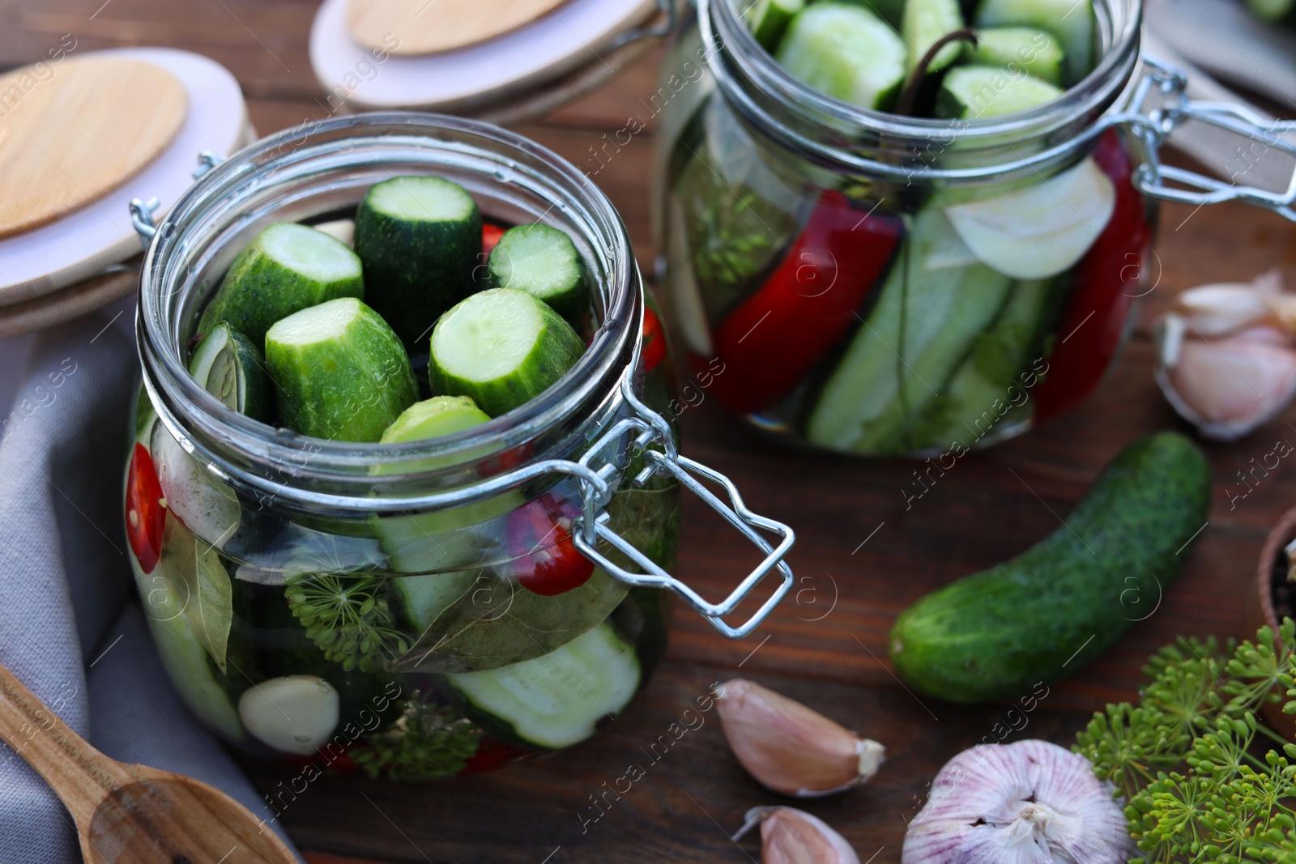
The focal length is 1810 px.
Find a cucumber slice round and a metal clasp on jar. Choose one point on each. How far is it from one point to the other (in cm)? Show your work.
Cucumber slice round: at (559, 688), depth ≈ 37.3 cm
Metal clasp on jar: at (684, 472), depth ≈ 35.4 cm
Gap across the image ≈ 5.2 cm
Depth gap = 37.3 - 35.4 = 1.9 cm
Straight-line distance = √(gap across the image² + depth gap²) = √(5.2² + 1.9²) = 5.5 cm
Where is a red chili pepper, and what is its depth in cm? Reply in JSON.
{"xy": [1098, 293], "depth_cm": 42.3}
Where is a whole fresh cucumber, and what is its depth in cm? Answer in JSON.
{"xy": [1062, 582], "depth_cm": 42.4}
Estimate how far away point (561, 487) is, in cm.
35.6
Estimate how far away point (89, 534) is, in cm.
42.5
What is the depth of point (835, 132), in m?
0.398
